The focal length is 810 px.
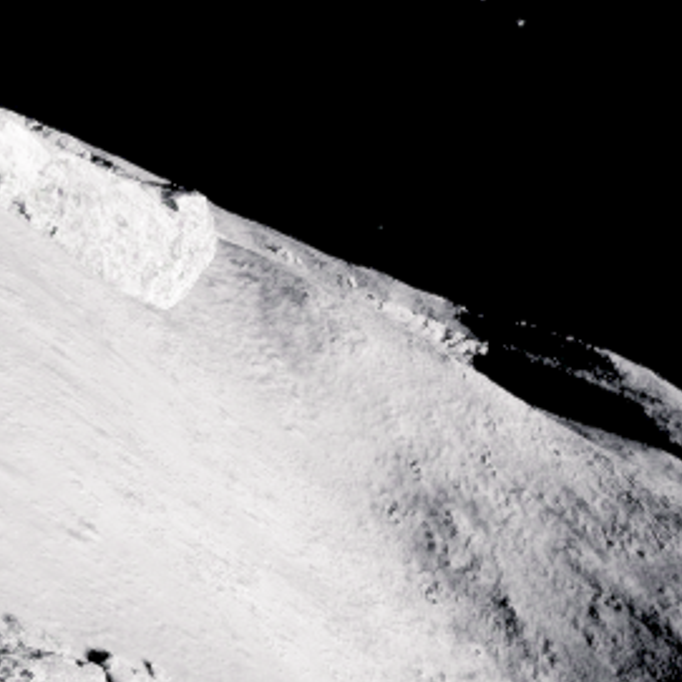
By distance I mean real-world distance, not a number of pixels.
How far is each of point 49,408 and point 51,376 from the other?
2908mm

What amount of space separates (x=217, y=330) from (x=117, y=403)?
101 ft

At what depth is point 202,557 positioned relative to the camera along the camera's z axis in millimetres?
23319

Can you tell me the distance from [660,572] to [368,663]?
4394cm

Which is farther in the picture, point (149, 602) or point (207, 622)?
point (207, 622)

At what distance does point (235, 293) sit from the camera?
69491 millimetres

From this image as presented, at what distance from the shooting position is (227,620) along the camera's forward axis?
20.9 m

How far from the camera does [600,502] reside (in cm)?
7537

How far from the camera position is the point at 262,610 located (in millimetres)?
24014

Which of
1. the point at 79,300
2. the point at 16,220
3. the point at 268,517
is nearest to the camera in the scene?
the point at 268,517

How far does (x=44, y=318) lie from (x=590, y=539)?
1944 inches

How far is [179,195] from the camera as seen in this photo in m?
54.3

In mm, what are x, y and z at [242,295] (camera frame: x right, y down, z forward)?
(-7840, -3573, 70039)

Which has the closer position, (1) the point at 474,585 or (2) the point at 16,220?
(2) the point at 16,220

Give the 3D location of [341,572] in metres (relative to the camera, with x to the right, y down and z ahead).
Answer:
(0.18, 11.18, 38.33)

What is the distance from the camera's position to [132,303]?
1992 inches

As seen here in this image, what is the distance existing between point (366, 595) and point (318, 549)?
3.14 metres

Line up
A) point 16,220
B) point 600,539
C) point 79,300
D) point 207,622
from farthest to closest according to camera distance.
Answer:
point 600,539, point 16,220, point 79,300, point 207,622

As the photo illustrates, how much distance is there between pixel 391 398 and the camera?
70.2 m

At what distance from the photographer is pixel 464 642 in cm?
4200

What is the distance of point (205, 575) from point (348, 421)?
39804mm

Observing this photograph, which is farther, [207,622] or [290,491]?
[290,491]

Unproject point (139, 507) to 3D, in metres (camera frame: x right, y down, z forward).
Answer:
(-5.29, 4.57, 22.49)
